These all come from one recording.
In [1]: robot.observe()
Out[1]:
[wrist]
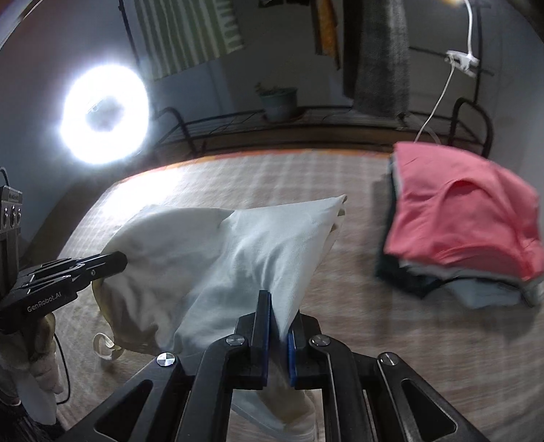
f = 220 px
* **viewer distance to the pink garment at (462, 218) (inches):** 7
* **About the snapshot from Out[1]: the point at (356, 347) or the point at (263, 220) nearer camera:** point at (263, 220)
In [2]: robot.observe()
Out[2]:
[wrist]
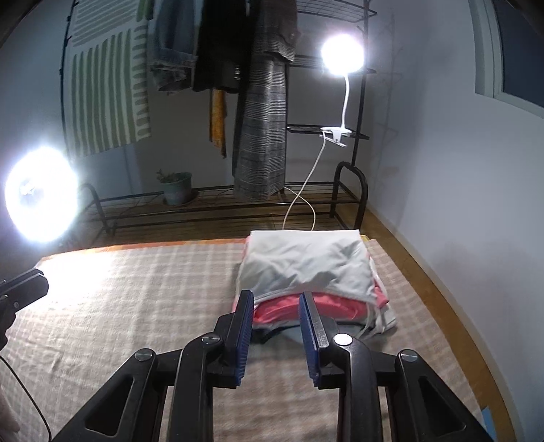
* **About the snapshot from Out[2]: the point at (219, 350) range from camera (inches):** 3
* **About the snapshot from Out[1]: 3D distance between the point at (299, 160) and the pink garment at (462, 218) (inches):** 12
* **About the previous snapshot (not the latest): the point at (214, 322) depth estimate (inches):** 5
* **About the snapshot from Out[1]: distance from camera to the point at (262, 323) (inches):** 3
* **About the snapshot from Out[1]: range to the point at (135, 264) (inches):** 7
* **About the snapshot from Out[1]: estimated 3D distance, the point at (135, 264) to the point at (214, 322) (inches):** 4
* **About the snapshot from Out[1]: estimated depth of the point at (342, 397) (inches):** 2
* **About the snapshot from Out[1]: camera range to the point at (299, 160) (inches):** 17
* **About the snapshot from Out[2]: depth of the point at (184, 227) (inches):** 48
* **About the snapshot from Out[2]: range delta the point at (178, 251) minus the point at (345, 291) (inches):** 8
